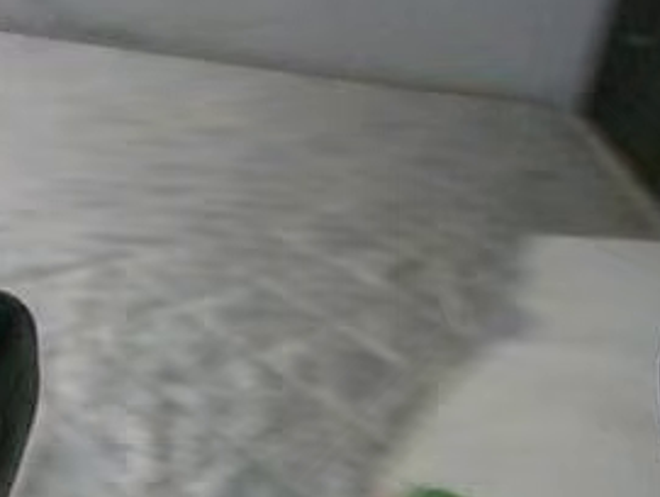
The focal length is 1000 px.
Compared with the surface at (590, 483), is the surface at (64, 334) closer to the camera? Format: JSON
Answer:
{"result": false}
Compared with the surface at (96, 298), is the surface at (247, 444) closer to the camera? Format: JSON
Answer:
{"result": true}
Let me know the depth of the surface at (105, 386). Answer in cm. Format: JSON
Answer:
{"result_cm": 74.7}
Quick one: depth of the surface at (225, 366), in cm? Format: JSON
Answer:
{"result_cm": 79.7}
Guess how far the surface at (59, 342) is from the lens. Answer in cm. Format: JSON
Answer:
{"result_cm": 78.8}
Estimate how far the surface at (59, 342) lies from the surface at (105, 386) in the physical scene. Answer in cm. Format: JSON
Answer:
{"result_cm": 6.9}
